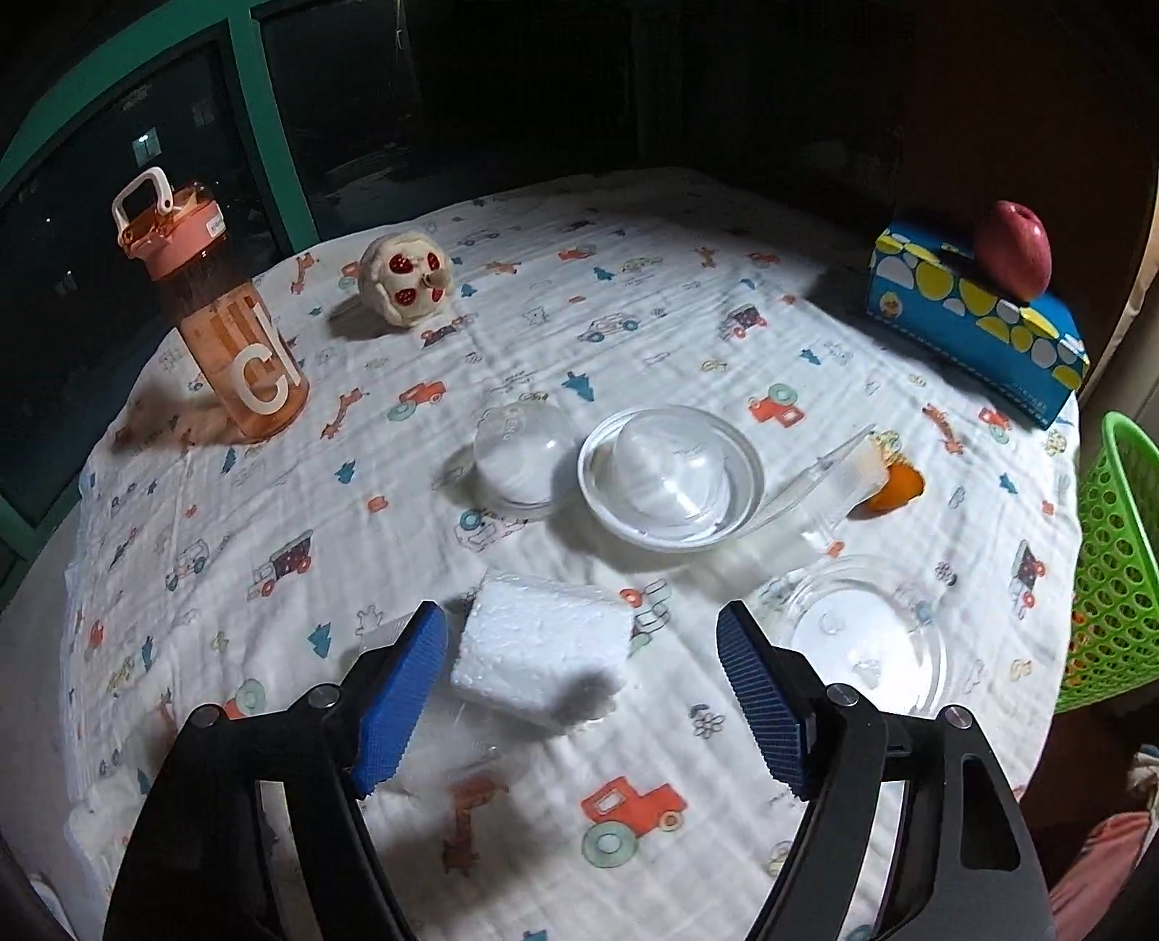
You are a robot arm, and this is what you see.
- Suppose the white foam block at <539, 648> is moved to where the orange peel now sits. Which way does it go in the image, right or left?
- Right.
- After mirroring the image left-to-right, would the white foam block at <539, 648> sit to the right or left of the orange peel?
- Right.
